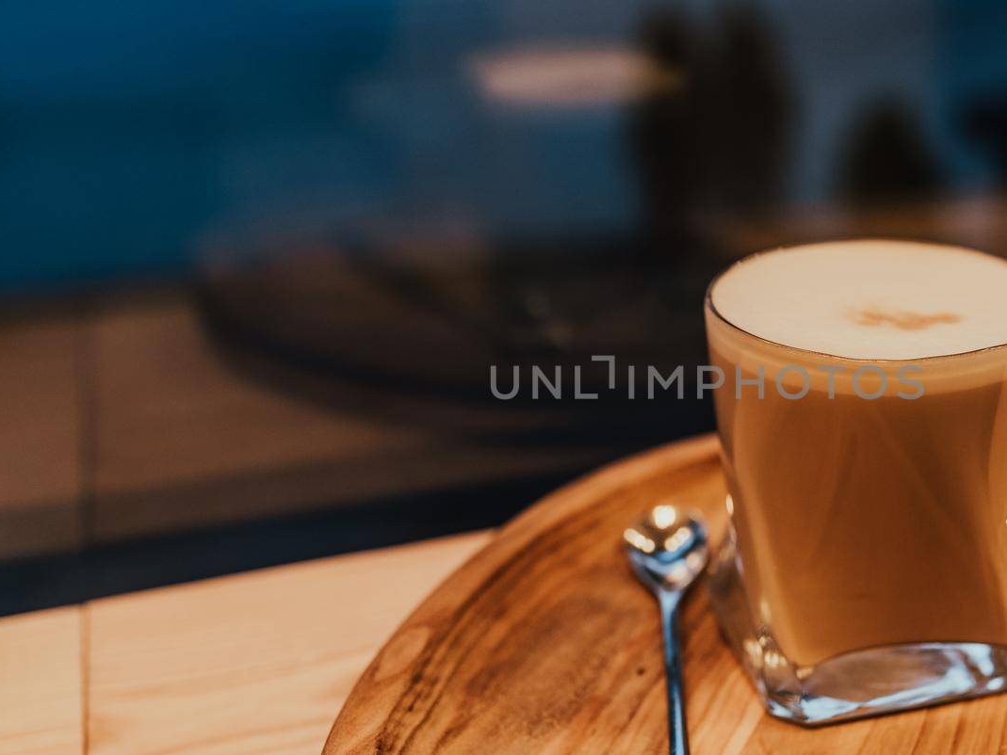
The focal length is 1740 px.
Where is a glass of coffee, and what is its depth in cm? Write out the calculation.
Pixel: (877, 475)
Endpoints: (877, 240), (877, 710)
Size in pixels = 710 - 240 = 470 px
Actual size ≈ 11.0 cm
Depth = focal length × actual size / size in pixels = 1740 × 11.0 / 470 = 40.7 cm
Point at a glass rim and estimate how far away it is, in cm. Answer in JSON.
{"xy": [861, 359], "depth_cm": 37.6}
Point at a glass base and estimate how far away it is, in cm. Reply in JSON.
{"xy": [868, 665], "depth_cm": 42.3}
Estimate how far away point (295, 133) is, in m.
0.617
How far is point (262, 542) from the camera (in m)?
0.624
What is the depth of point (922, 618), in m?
0.419
